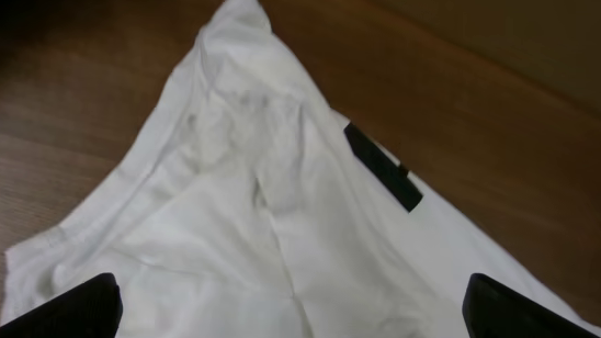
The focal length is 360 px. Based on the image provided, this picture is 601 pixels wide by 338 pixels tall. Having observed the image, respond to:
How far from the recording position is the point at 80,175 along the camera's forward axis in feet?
0.714

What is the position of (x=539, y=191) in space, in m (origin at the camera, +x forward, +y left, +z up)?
(0.360, -0.241, -0.023)

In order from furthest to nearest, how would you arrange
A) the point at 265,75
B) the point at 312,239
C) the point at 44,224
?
the point at 265,75 → the point at 312,239 → the point at 44,224

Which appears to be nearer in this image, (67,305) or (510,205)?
(67,305)

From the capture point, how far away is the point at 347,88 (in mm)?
315

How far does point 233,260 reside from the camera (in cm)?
23.4

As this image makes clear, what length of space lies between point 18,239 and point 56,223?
0.020m

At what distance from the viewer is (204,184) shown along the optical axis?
0.243 m

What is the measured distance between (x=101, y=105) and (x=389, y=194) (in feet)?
0.735

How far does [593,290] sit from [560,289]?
44 mm

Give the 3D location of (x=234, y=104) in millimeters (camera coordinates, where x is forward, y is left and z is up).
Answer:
(270, 51, 49)

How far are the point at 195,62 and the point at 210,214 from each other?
0.119 metres

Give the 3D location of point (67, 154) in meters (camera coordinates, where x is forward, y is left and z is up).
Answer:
(0.219, 0.146, 0.009)

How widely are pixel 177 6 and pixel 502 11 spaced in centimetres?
30.3

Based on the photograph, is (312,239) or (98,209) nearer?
(98,209)

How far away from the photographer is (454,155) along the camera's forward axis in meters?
0.334

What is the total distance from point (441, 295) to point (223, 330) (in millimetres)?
170

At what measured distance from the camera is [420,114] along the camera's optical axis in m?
0.336

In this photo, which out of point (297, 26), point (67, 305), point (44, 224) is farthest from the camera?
point (297, 26)

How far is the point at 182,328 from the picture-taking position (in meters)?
0.211

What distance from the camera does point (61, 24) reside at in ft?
0.798

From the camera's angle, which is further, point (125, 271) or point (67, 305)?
point (125, 271)

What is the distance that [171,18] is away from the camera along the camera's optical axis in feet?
0.905
